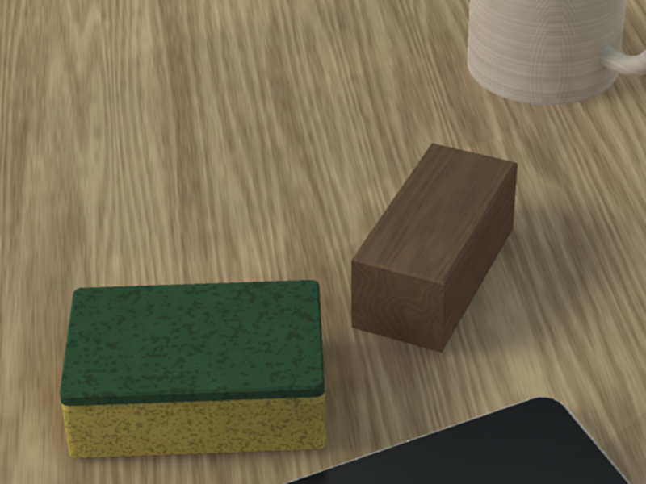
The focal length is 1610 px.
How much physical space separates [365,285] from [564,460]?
0.112 metres

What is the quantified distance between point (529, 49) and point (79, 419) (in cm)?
31.3

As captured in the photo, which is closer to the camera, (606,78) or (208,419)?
(208,419)

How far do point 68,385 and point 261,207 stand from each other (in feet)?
0.566

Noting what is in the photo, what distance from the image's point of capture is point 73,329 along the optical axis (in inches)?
24.63

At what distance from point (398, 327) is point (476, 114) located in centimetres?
17.6

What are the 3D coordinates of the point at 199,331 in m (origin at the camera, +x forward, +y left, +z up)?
(0.624, 0.048, -0.035)

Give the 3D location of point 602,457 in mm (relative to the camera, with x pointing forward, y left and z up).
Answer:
(603, -105, -81)

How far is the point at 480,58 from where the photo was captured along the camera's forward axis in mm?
815

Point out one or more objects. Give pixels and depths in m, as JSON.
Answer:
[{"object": "block", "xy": [433, 247], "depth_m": 0.657}]

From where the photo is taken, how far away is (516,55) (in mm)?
795

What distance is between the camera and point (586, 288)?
2.278 ft

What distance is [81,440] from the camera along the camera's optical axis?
610 millimetres

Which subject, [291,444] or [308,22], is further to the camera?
[308,22]

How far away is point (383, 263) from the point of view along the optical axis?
64.9 centimetres

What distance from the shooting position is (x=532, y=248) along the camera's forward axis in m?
0.717

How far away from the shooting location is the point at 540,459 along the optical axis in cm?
60.3

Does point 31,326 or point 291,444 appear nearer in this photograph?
point 291,444
